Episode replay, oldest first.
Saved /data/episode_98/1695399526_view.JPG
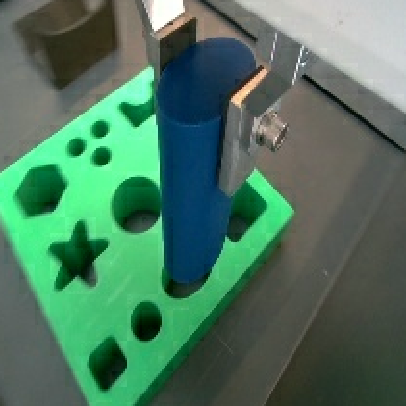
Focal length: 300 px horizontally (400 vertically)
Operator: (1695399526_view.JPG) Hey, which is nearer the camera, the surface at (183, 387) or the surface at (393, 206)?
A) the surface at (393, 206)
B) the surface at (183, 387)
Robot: B
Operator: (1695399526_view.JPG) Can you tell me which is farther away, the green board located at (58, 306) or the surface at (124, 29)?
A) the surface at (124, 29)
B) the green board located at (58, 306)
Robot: A
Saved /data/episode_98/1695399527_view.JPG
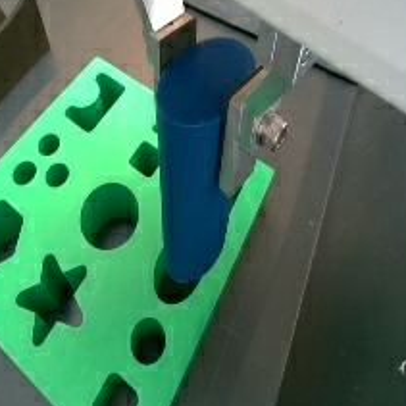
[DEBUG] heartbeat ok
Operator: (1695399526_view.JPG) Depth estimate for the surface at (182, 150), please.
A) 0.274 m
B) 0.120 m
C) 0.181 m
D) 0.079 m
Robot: B
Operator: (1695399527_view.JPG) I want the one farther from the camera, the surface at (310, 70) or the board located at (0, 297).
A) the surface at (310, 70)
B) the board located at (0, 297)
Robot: A
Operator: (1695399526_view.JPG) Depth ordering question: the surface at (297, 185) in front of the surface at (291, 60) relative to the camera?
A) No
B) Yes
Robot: A
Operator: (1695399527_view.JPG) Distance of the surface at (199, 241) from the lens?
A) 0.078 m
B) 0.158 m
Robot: B
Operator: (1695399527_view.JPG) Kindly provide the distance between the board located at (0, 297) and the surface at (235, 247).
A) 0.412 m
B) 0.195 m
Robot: B
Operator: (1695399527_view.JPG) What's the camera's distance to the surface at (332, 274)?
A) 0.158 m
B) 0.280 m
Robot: B
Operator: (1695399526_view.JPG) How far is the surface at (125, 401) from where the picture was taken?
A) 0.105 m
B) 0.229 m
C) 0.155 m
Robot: B
